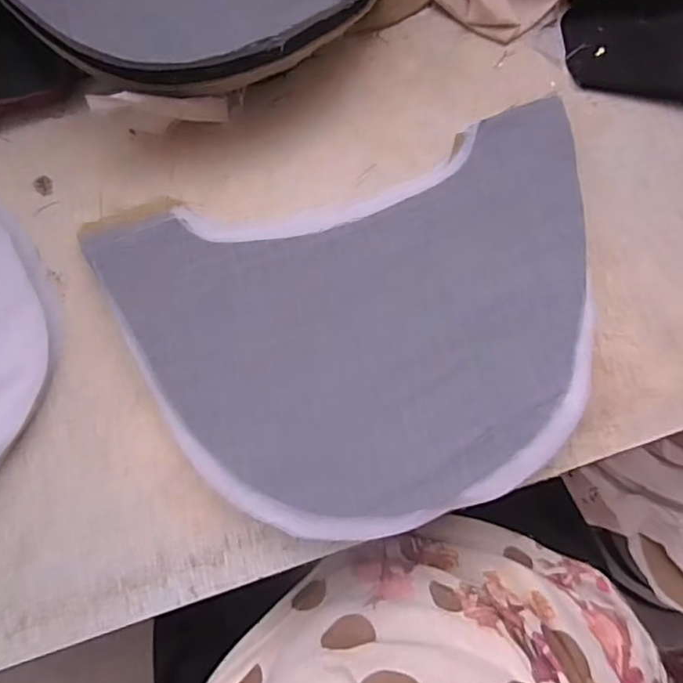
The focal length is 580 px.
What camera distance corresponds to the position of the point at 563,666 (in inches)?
15.00

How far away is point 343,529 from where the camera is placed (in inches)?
13.24

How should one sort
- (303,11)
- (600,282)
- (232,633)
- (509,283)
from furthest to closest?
(232,633), (600,282), (509,283), (303,11)

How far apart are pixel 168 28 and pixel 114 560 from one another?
1.000 ft

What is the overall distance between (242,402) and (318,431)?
0.046m

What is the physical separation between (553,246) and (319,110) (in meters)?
0.175

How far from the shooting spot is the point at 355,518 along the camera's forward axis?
13.22 inches

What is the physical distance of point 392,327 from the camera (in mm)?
342

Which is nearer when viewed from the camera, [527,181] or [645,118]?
[527,181]

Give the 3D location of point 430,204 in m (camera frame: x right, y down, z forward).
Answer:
(0.052, -0.085, 0.349)

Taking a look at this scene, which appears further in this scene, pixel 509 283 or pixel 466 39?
pixel 466 39

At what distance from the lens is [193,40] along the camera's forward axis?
0.296m

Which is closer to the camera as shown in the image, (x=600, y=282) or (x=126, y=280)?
(x=126, y=280)

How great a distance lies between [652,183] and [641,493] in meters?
0.377

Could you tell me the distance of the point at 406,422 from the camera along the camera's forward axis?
338mm

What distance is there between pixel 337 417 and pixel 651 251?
0.768 ft

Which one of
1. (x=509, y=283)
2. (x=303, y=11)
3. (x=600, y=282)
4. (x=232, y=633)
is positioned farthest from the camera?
(x=232, y=633)

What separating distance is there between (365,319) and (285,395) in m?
0.063

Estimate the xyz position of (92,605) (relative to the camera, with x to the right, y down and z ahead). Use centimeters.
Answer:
(-14.5, 14.8, 34.6)

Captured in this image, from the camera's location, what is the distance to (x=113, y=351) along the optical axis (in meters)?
0.355

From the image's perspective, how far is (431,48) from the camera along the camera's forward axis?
0.388 metres

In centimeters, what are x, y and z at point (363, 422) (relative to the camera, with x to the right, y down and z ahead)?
(1.0, 4.3, 33.6)

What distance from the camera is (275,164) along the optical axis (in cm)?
37.6
